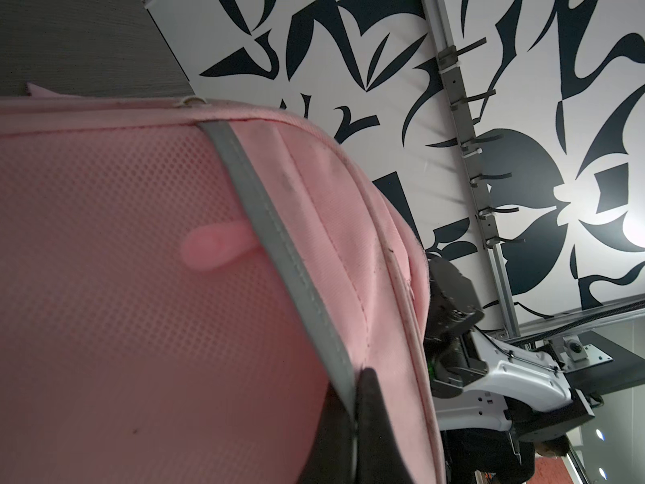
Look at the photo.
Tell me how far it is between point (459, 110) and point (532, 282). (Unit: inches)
18.3 inches or so.
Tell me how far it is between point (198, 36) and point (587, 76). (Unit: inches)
28.8 inches or so.
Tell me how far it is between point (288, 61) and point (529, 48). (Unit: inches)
17.4 inches or so.
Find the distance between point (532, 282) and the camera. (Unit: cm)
It's 64.6 centimeters away.
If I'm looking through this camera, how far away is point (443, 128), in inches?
I'd say 20.6 inches.
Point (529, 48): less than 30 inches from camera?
Yes
